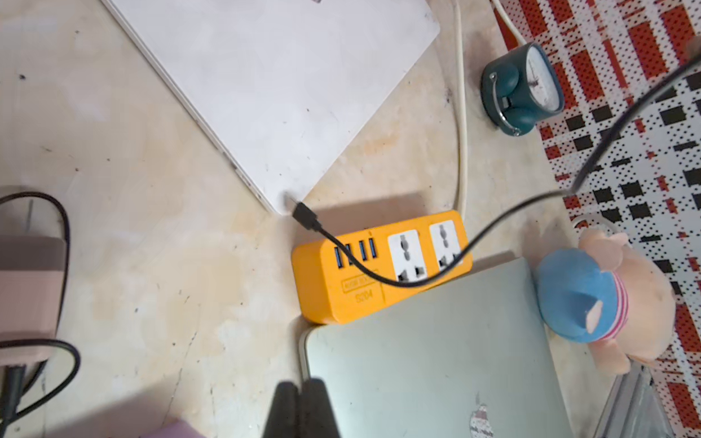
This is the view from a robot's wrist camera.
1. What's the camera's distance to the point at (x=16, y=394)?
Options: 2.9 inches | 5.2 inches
5.2 inches
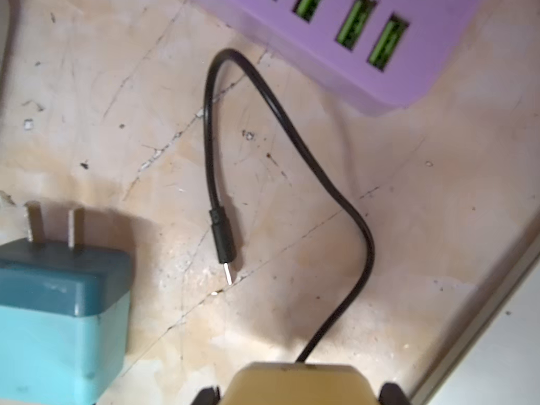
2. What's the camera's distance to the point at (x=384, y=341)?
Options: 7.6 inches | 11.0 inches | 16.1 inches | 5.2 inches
5.2 inches
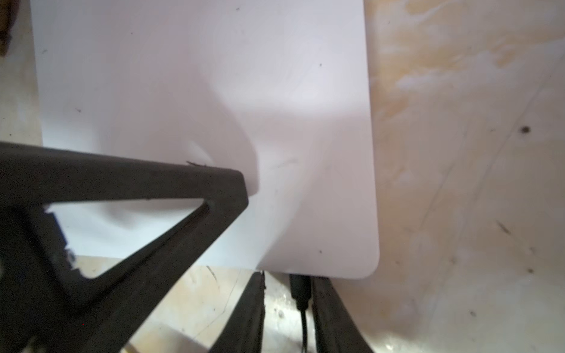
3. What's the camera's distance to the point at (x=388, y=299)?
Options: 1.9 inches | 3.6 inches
3.6 inches
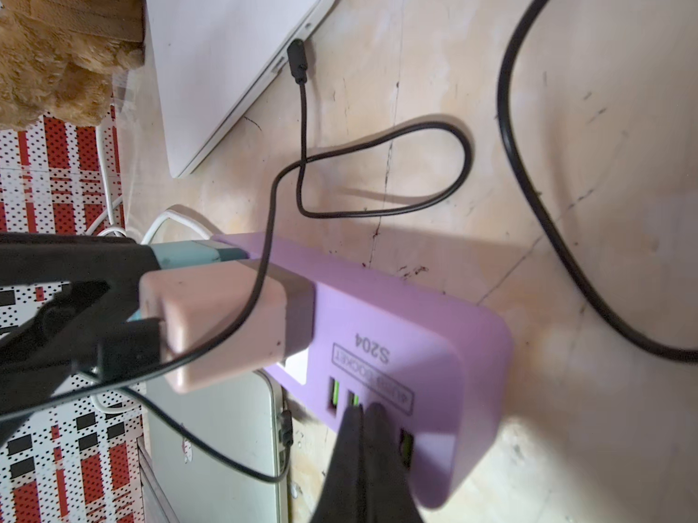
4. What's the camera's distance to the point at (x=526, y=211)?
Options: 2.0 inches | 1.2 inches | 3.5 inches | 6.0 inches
3.5 inches
